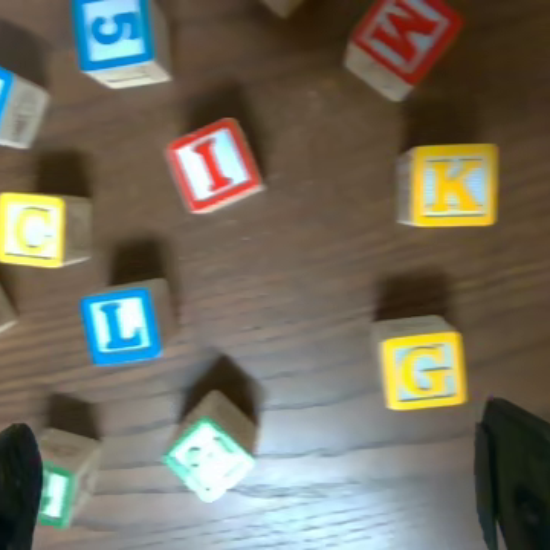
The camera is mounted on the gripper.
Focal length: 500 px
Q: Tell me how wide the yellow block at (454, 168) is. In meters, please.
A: 0.031m
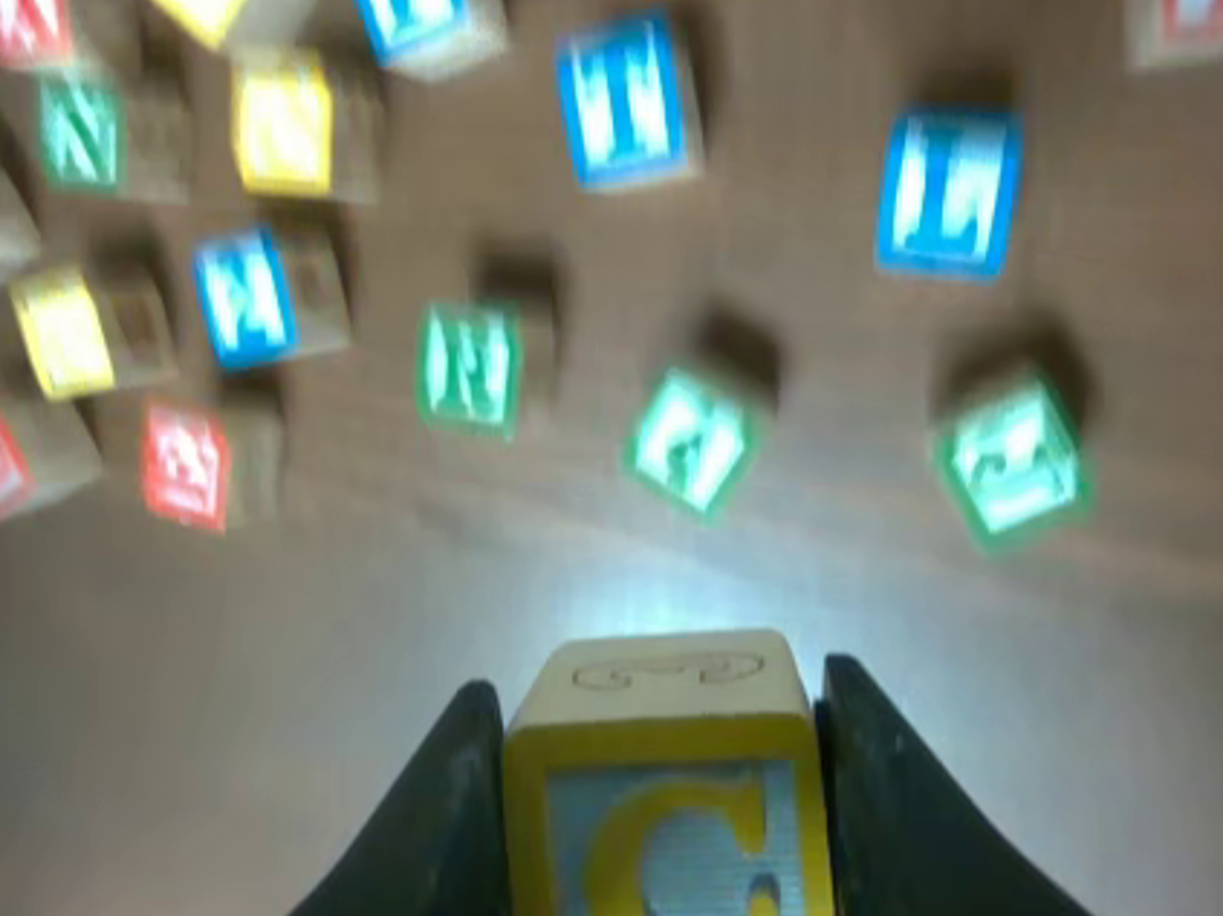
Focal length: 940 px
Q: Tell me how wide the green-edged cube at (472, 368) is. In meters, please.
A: 0.030m
